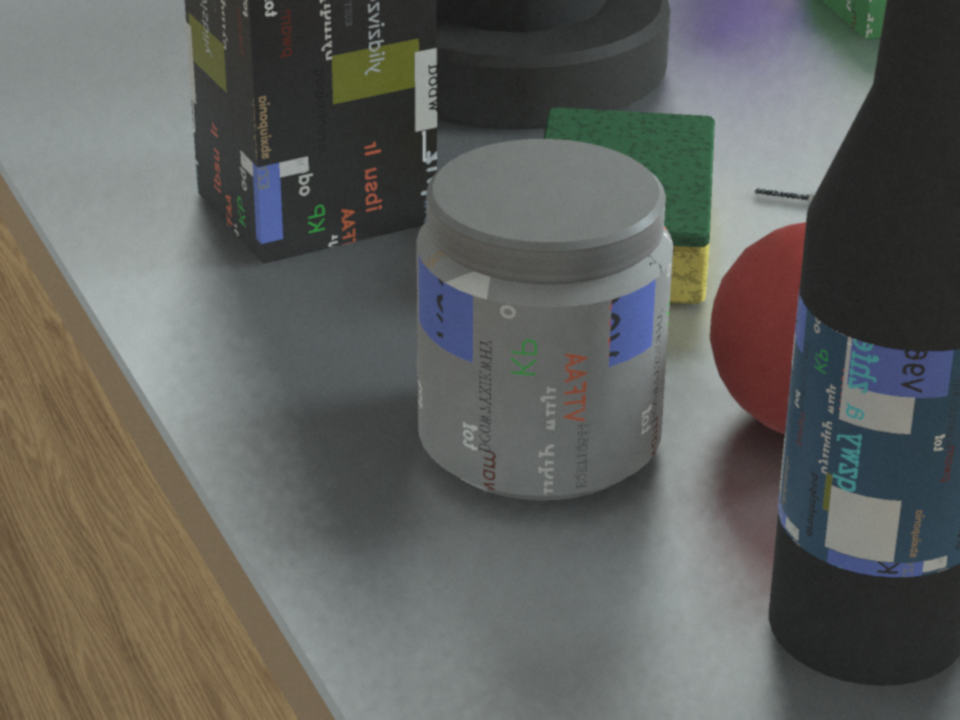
(1) Measure the straight-line distance from the bolt at column 785, row 194 to the jar at column 542, row 318. (Unit: centimetres)
Solution: 25.8 cm
(2) Tell me which of the jar at column 542, row 318 and the surface at column 411, row 207 is more distant from the lens.
Solution: the surface at column 411, row 207
(3) The surface at column 735, row 395 or the surface at column 65, row 21: which one is farther away from the camera?
Solution: the surface at column 65, row 21
(4) Let me know the depth of the surface at column 539, row 393. (Unit: centimetres)
Solution: 69.1 cm
(5) How far is the surface at column 539, row 393 from the surface at column 735, row 395 (centimetres)?
Solution: 8.3 cm
(6) the depth at the bolt at column 785, row 194 (centimetres)?
Solution: 90.4 cm
(7) Distance of the surface at column 686, row 180 from the lens (centimetres)?
Solution: 85.2 cm
